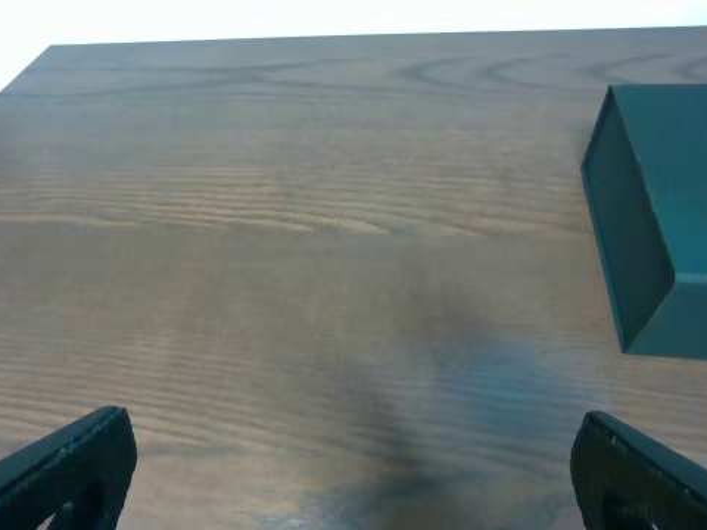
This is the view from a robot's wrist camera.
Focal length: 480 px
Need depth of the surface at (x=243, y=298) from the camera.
362 mm
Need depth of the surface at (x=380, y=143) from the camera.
469 mm
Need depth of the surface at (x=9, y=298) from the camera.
383 mm
